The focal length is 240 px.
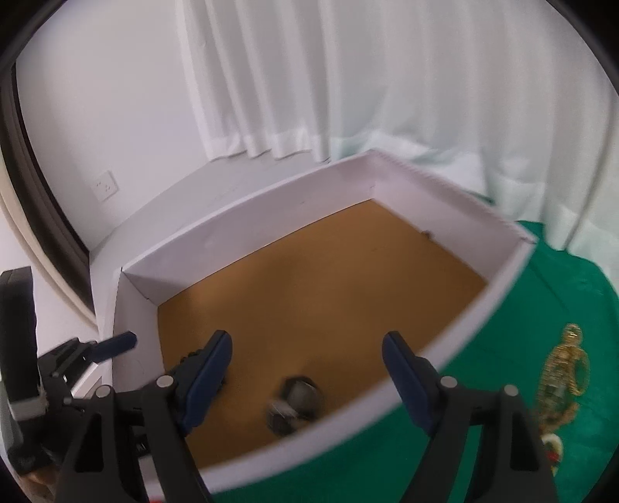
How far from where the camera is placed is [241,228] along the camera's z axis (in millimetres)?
337

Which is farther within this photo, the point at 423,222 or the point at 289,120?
the point at 289,120

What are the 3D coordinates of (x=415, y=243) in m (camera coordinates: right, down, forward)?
(0.170, -0.035, 0.343)

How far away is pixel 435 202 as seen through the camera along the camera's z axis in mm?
298

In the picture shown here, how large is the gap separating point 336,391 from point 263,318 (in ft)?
0.43

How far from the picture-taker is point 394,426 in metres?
0.18

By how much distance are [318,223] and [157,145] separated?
0.72m

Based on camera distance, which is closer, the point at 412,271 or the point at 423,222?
the point at 412,271

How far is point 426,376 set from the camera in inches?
2.93

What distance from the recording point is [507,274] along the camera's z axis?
166 mm

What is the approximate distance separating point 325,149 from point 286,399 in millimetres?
616

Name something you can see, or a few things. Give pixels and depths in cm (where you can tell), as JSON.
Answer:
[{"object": "wall socket", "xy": [105, 187]}, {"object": "box", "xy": [342, 296], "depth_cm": 30.1}]

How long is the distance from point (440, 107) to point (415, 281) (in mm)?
369

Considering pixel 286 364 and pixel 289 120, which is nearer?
pixel 286 364

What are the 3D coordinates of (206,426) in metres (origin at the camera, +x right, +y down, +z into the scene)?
(-0.110, 0.177, 0.204)

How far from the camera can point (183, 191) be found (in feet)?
2.29

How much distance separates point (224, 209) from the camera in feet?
1.02

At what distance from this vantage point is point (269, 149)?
2.553ft
